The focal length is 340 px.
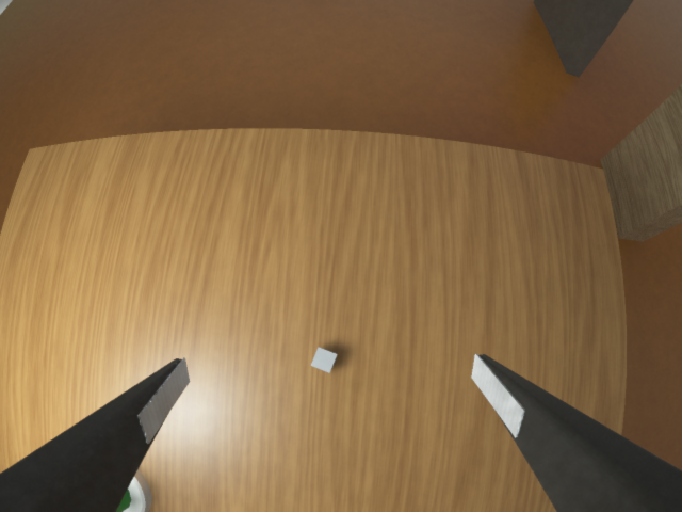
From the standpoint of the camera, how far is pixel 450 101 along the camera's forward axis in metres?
1.281

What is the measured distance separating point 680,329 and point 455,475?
1.590 m

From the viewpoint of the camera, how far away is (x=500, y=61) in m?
1.364

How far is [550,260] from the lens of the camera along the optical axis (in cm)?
38.8

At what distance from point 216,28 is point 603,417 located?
2.042 meters

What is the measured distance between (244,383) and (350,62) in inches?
55.19

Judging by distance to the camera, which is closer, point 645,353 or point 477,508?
point 477,508

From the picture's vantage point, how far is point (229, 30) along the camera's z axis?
1426 millimetres

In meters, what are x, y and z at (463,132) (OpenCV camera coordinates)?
(0.480, -0.485, 1.239)

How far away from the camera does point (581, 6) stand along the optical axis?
3.600 feet

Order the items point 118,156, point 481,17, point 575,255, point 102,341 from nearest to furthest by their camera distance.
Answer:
point 102,341
point 575,255
point 118,156
point 481,17

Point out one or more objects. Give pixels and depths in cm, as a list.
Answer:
- cube [324, 360]: 34.0 cm

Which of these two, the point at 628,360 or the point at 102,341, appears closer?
the point at 102,341

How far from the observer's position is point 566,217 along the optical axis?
0.404 metres

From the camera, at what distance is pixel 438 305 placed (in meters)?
0.375

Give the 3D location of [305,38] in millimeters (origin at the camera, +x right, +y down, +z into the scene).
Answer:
(-167, -1017, 1389)

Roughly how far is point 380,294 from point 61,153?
58.1 centimetres

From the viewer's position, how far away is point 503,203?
409 mm
